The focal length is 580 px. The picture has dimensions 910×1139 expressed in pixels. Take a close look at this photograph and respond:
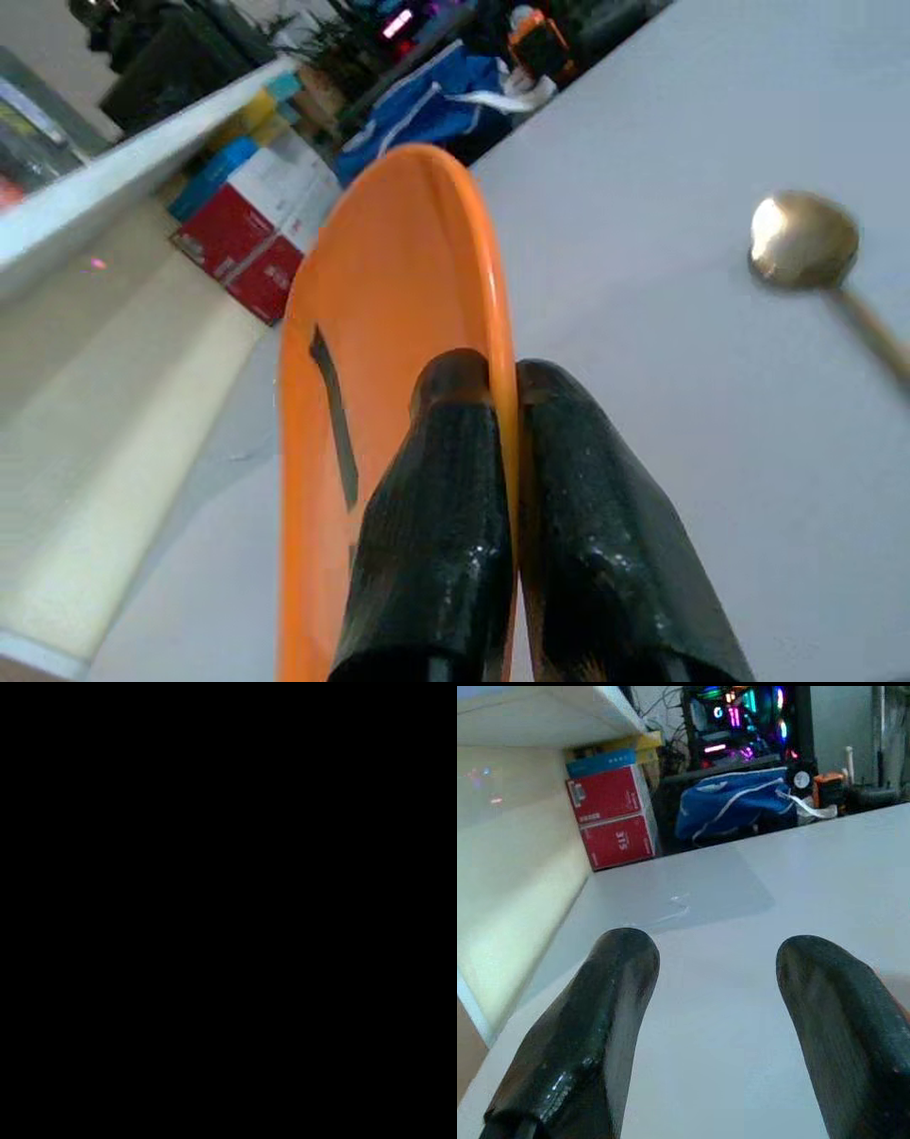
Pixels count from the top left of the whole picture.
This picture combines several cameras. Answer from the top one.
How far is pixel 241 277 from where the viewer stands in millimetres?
922

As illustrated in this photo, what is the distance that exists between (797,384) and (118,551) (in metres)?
0.638

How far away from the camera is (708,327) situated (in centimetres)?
28.3

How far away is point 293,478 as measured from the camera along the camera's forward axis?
0.855 feet

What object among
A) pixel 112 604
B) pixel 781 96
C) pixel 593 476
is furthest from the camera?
pixel 112 604

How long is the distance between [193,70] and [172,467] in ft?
2.229

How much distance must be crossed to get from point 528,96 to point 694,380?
0.649 m

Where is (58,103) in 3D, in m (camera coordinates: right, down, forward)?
(-0.593, -0.350, 0.866)

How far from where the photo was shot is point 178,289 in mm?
860

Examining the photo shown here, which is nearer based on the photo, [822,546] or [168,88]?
[822,546]

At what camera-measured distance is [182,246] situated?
89.9 cm

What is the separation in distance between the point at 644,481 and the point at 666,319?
0.260 meters

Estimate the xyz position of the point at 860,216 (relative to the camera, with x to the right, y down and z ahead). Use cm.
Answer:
(18.8, -5.5, 26.5)

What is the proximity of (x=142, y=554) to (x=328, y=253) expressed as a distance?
55.2cm

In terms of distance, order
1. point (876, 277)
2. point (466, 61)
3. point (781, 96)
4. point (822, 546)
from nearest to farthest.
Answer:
point (822, 546), point (876, 277), point (781, 96), point (466, 61)

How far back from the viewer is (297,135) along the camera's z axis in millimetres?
1106

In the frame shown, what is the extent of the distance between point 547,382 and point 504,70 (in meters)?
0.958

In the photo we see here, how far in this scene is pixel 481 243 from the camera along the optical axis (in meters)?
0.093

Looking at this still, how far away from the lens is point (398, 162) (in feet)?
0.495

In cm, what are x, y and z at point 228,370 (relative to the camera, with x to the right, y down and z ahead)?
(-33.3, 5.1, 85.1)

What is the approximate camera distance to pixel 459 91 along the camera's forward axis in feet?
2.809

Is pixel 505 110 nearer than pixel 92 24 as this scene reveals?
Yes
